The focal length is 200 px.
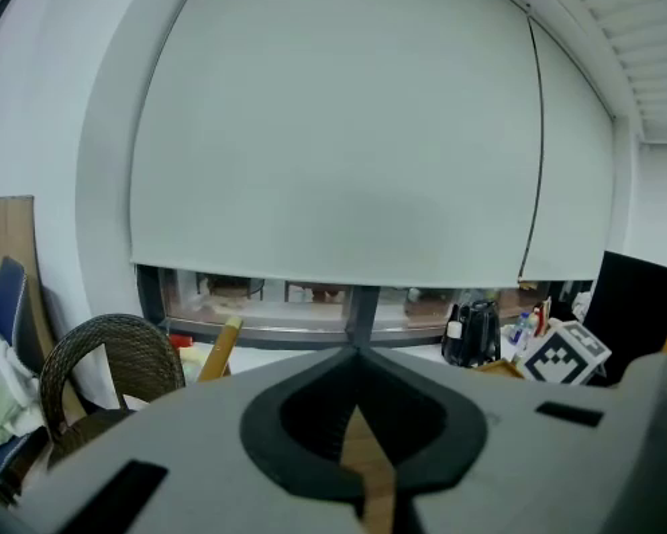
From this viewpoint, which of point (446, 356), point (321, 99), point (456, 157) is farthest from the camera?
point (446, 356)

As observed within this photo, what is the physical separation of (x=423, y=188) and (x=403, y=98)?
326 mm

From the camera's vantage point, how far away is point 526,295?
4.168ft

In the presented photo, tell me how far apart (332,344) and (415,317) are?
1.796 ft

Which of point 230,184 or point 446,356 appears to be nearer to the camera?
point 230,184

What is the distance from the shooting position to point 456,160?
0.611 m

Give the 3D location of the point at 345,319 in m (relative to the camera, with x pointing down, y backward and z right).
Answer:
(0.276, -1.039, 0.060)

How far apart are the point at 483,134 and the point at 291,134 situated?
0.750 meters

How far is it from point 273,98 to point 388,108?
1.223ft

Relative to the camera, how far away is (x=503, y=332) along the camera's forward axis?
3.344 ft

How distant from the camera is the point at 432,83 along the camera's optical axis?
0.511 m

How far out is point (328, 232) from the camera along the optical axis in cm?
64.3

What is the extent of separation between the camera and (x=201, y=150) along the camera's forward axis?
0.517m

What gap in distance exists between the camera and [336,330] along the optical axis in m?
0.977

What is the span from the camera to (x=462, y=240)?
0.716m

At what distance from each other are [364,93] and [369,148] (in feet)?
0.627

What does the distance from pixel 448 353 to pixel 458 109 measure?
105.4 centimetres

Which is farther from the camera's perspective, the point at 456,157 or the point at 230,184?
the point at 456,157

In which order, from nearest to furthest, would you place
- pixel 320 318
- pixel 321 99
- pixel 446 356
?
1. pixel 321 99
2. pixel 446 356
3. pixel 320 318

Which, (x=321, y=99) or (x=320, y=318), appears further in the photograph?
(x=320, y=318)

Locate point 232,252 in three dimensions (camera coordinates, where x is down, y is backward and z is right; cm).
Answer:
(-4.1, -62.7, -32.6)

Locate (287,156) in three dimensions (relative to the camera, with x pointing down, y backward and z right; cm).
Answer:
(-33.1, -55.6, -14.3)

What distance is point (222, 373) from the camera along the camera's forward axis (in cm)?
25.4
